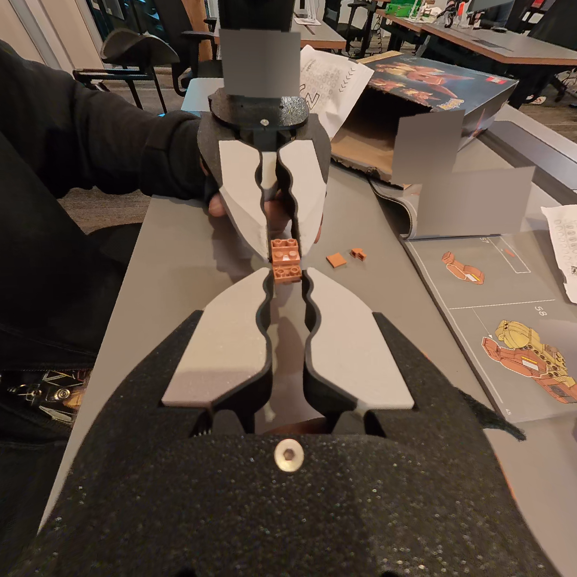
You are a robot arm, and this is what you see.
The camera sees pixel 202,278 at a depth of 242 millimetres.
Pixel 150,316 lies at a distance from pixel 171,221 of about 130 millimetres.
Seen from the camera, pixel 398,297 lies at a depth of 238 millimetres.
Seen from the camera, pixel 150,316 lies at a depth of 214 millimetres.
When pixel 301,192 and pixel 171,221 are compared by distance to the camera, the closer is pixel 301,192.
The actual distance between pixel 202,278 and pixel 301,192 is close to 138 millimetres.
